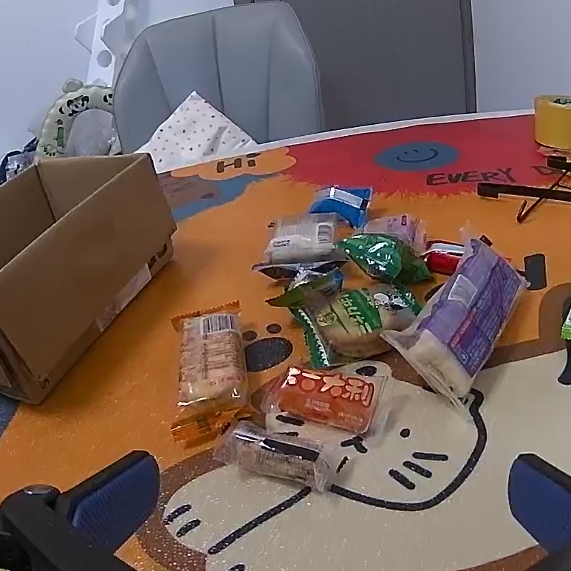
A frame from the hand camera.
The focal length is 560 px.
1. From the camera's view, is the claim 'the orange biscuit packet at [336, 399] is not right of the yellow tape roll' mistaken?
No
2. Which of the yellow tape roll or the orange biscuit packet at [336, 399] would come nearer the other if slid rightward in the camera's view?
The orange biscuit packet
3. If the image is revealed gradually from the bottom up, which of the orange biscuit packet at [336, 399] or the yellow tape roll appears first?
The orange biscuit packet
4. At the same range, which of the orange biscuit packet at [336, 399] or the cardboard box at [12, 289] would return more points to a depth camera?
The cardboard box
5. If a slot were just wide enough for the orange biscuit packet at [336, 399] to pass through, could the cardboard box at [12, 289] pass through it too?
No
6. Assuming they are the same real size, which would fill less of this camera's frame, the yellow tape roll or the orange biscuit packet at [336, 399]?
The yellow tape roll
